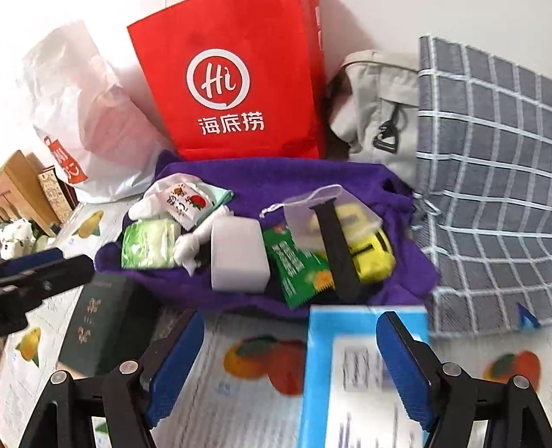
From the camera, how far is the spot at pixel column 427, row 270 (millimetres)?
206 mm.
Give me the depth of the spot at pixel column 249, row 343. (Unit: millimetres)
231 mm.
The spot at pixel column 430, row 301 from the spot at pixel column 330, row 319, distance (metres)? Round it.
0.10 m.
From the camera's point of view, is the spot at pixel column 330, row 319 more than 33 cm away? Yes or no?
No.
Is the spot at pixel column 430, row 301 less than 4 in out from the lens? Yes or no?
No.
